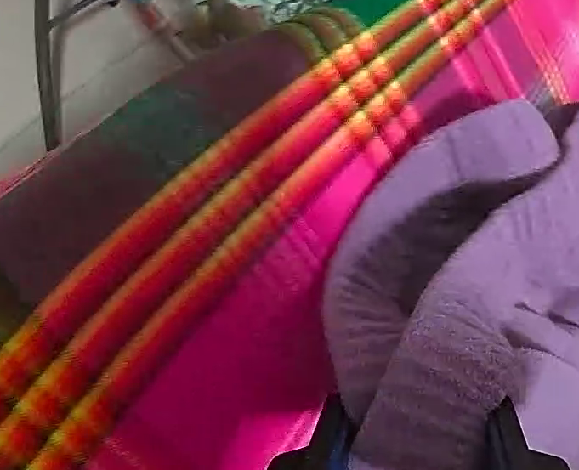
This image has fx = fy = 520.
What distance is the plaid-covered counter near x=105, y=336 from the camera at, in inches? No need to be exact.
About 4 inches.
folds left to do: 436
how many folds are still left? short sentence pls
There are 436 folds left to do.
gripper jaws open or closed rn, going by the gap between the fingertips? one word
Open
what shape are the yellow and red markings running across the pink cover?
long parallel stripes
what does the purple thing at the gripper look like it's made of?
It looks like soft fabric.
